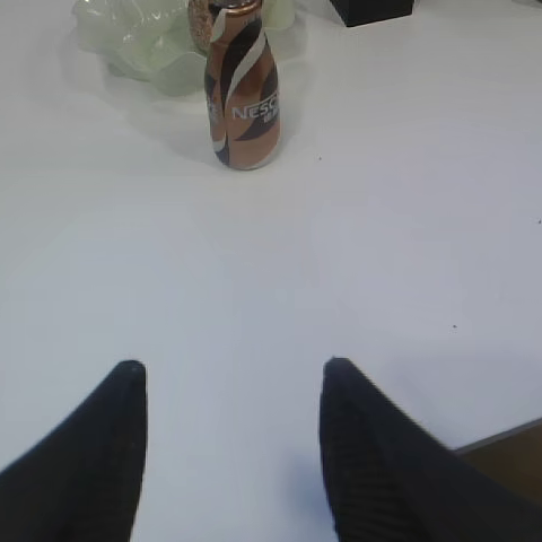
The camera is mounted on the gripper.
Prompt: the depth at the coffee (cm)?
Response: Around 41.1 centimeters

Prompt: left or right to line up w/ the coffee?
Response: Right

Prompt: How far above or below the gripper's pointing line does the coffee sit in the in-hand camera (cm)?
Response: Up by 3.4 centimeters

